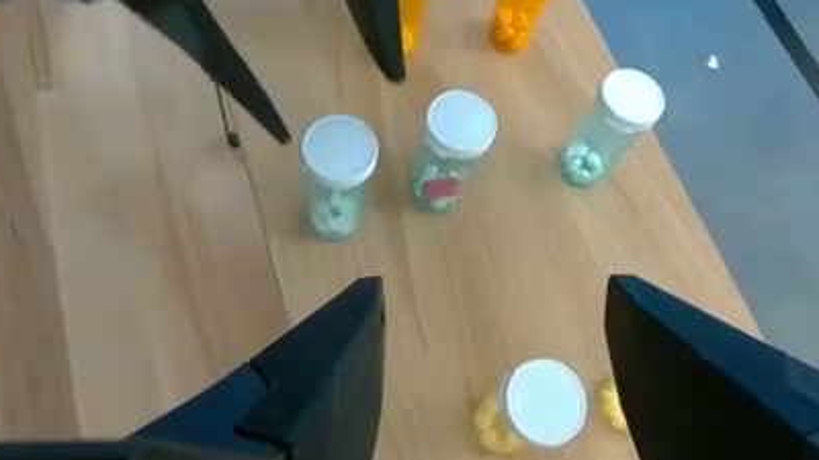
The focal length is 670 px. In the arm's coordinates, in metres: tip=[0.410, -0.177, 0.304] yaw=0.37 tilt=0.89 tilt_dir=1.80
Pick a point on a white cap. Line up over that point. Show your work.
White cap: at (340, 148)
Spot straight below the gripper: (397, 447)
Offset right in the image ≈ -0.031 m
Offset up in the image ≈ 0.089 m
Image right, in the arm's axes = (cos(yaw), sin(yaw)) = (cos(0.37), sin(0.37)) = (0.932, 0.362)
Image up, in the arm's axes = (-sin(yaw), cos(yaw)) = (-0.362, 0.932)
Move = offset right × image right + offset up × image up = -0.031 × (0.932, 0.362) + 0.089 × (-0.362, 0.932) = (-0.061, 0.072) m
New position = tip + move = (0.410, -0.177) + (-0.061, 0.072) = (0.349, -0.105) m
Distance to move = √((-0.061)² + 0.072²) = 0.094 m
Lined up before the move (within 0.02 m)? 0.094 ≥ 0.02, so no
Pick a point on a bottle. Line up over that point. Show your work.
Bottle: at (623, 117)
Spot straight below the gripper: (397, 447)
Offset right in the image ≈ 0.079 m
Offset up in the image ≈ 0.117 m
Image right, in the arm's axes = (cos(yaw), sin(yaw)) = (cos(0.37), sin(0.37)) = (0.932, 0.362)
Image up, in the arm's axes = (-sin(yaw), cos(yaw)) = (-0.362, 0.932)
Move = offset right × image right + offset up × image up = 0.079 × (0.932, 0.362) + 0.117 × (-0.362, 0.932) = (0.031, 0.138) m
New position = tip + move = (0.410, -0.177) + (0.031, 0.138) = (0.441, -0.039) m
Distance to move = √(0.031² + 0.138²) = 0.141 m
Lined up before the move (within 0.02 m)? 0.141 ≥ 0.02, so no
